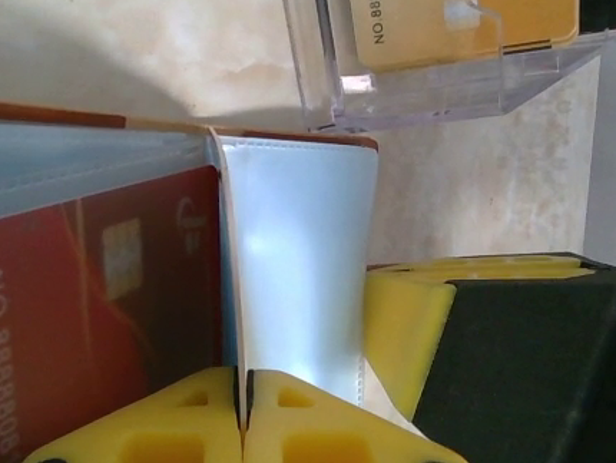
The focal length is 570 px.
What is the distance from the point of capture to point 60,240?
80mm

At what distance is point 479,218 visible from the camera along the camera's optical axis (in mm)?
284

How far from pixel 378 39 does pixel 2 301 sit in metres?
0.119

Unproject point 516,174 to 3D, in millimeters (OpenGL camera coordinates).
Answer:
(116, 33, -330)

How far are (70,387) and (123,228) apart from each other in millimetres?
26

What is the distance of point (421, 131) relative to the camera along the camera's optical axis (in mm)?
217

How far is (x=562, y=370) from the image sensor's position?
5.17 inches

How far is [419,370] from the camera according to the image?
142mm

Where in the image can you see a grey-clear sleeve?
(301, 263)

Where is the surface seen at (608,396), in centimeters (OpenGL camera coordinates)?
(6.5, -3.6, -13.3)

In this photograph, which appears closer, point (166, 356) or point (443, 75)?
point (166, 356)

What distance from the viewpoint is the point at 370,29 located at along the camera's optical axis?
15.3 centimetres

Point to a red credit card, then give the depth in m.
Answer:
[78,321], 0.083 m

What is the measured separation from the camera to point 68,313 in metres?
0.082

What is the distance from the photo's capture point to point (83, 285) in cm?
8.4

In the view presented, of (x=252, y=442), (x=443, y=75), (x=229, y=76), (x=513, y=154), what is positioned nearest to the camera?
(x=252, y=442)

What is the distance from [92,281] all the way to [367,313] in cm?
8.9

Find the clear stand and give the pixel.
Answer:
(421, 92)

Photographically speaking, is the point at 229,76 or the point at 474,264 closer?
the point at 229,76

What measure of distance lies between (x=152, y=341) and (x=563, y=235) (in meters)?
0.423
